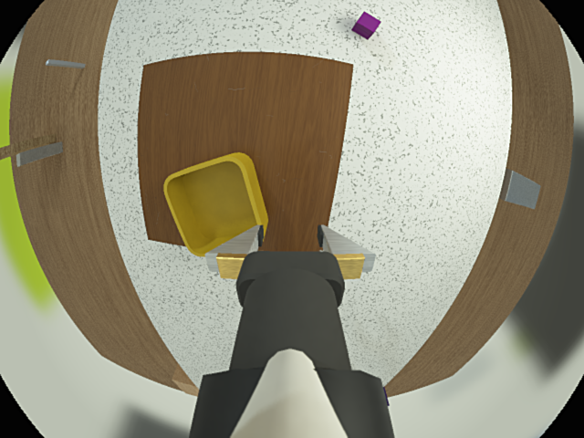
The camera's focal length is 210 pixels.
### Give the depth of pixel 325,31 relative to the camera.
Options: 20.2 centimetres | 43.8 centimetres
20.2 centimetres

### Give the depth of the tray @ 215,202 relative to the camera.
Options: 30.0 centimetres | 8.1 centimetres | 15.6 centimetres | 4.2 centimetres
30.0 centimetres

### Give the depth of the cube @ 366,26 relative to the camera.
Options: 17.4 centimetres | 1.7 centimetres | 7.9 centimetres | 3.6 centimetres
17.4 centimetres

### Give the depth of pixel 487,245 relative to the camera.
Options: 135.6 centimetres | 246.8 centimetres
135.6 centimetres

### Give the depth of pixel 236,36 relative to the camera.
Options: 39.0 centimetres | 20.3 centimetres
20.3 centimetres

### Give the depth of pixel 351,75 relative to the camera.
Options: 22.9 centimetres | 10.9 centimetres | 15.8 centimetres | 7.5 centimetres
22.9 centimetres

